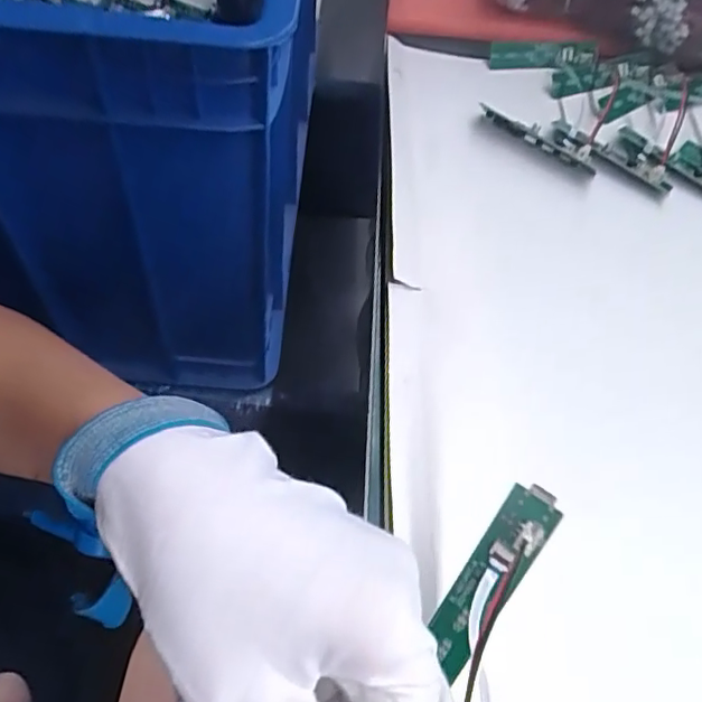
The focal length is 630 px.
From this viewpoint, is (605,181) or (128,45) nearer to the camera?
(128,45)

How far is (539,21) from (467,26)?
5.7 cm

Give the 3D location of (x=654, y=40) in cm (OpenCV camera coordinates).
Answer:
(22.5, -23.0, 47.5)

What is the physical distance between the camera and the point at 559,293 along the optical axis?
0.488 metres

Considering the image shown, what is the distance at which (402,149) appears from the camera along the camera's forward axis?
449 millimetres

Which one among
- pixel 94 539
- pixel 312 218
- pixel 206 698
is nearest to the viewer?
pixel 206 698

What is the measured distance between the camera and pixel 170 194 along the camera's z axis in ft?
1.216

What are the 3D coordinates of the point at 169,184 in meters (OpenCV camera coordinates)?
(-0.104, -0.095, 0.360)

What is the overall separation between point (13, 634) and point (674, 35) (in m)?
0.559

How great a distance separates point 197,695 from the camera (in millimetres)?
154

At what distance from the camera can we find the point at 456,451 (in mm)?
598

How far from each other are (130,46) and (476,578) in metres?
0.239

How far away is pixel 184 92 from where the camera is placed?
270 millimetres

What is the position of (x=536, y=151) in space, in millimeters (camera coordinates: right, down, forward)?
(120, -129, 412)

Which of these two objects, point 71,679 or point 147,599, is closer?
point 147,599

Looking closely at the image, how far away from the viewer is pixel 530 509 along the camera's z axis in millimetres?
203

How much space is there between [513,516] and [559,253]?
0.990 feet

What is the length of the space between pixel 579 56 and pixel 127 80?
1.143 ft

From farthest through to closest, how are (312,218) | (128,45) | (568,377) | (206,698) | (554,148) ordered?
(312,218) > (568,377) > (554,148) > (128,45) > (206,698)

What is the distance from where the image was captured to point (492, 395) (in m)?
0.567

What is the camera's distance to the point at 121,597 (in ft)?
0.707

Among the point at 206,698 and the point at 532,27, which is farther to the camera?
the point at 532,27

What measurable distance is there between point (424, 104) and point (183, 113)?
0.211 metres
